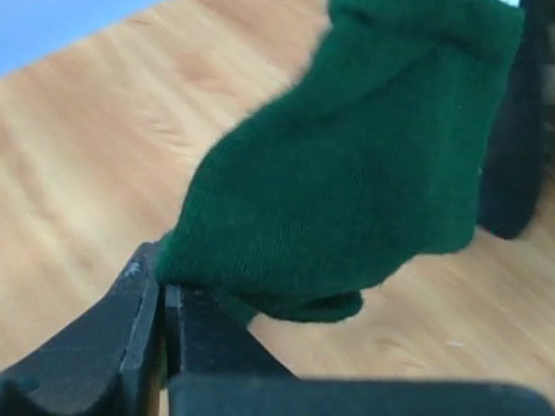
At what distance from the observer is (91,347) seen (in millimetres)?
86

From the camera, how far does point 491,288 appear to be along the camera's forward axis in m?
0.478

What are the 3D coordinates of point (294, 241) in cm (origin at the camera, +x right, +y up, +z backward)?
(0.3, -0.6, -13.1)

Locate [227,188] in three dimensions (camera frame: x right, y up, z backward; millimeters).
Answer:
(-9, 4, -123)

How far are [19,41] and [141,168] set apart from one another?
22.6 centimetres

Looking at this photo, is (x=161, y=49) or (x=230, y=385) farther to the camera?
(x=161, y=49)

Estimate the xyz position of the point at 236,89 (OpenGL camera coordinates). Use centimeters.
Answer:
(-3.7, 10.3, -58.3)

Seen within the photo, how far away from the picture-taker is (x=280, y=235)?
0.425ft

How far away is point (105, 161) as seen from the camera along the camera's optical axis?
529mm

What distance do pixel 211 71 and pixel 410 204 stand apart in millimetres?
477

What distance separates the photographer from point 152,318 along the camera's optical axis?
0.325 feet

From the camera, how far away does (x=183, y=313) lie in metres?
0.100

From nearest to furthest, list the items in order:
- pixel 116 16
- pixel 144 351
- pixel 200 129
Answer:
pixel 144 351 < pixel 200 129 < pixel 116 16

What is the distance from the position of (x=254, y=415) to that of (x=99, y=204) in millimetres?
490

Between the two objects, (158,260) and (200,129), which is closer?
(158,260)

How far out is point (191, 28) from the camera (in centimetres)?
63.0

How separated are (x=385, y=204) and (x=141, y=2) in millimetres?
634

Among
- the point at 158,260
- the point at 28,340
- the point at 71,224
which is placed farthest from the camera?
the point at 71,224

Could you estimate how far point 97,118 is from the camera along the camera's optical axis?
55.7 cm

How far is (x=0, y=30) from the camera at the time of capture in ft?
2.007

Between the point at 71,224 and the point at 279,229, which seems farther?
the point at 71,224

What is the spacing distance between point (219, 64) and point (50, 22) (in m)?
0.189

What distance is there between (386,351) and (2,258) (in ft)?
0.902
